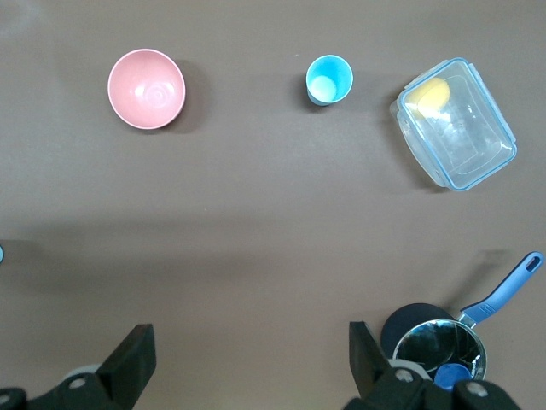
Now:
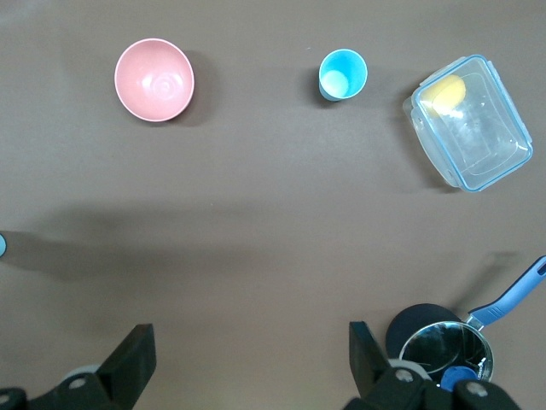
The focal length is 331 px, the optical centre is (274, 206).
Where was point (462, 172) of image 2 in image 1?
[449, 173]
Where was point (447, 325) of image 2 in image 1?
[439, 323]
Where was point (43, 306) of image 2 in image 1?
[40, 313]
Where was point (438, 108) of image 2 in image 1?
[423, 110]
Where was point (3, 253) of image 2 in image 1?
[1, 262]
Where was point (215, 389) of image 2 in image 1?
[212, 394]
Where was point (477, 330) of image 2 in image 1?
[469, 328]
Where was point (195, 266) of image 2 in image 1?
[190, 270]
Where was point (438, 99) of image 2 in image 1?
[423, 101]
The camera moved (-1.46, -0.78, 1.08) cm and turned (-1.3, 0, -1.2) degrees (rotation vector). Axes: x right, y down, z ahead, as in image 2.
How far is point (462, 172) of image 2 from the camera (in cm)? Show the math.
Same point in image 1: (449, 173)
Lens distortion: small
Without the rotation = (449, 173) rotated by (1.3, 0, 1.2) degrees = (450, 169)
Disparity in x = 450 - 462 = -12 px
Pixels from centre = 450 - 274 = 176 px
Depth = (focal length · move right - pixels from centre · move ahead) / disparity = (331 · (-1.46) - 176 · 1.08) / (-12) = (-483.26 - 190.08) / (-12) = -673.34 / (-12) = 56.1 cm
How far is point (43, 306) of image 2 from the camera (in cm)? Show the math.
Same point in image 1: (40, 313)
Lens distortion: small
Without the rotation = (40, 313) rotated by (1.3, 0, 1.2) degrees = (40, 300)
Disparity in y = 300 - 306 = -6 px, too small to triangulate
Depth ≈ 66.1 cm
